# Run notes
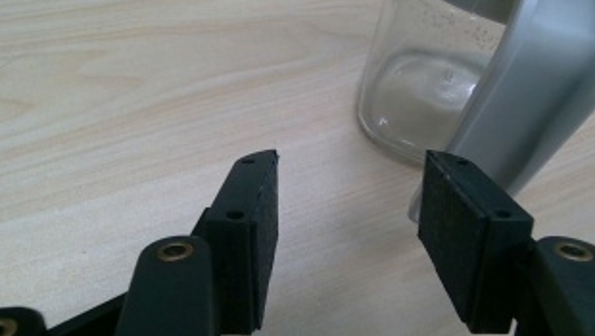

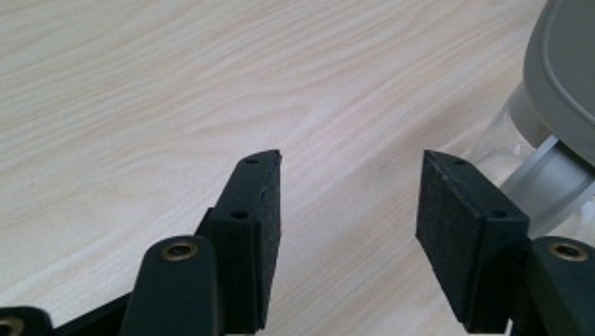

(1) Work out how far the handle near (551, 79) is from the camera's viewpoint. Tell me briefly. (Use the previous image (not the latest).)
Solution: Depth: 3 in.
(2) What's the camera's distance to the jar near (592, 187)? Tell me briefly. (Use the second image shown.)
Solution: Roughly 5 in.
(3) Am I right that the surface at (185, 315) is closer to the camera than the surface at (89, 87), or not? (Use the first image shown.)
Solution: Yes.
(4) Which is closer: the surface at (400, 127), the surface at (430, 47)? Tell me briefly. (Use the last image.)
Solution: The surface at (400, 127), by the look of it.
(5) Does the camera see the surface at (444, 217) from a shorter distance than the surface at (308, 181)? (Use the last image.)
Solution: Yes.
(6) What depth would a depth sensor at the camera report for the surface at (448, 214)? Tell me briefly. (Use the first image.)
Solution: 4 in, roughly.
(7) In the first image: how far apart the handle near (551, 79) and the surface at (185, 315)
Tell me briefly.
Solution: I get 3 in.
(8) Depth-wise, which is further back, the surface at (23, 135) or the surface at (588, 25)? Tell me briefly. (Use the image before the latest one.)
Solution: The more distant is the surface at (23, 135).
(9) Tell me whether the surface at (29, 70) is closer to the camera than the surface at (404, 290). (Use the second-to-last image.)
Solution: No.
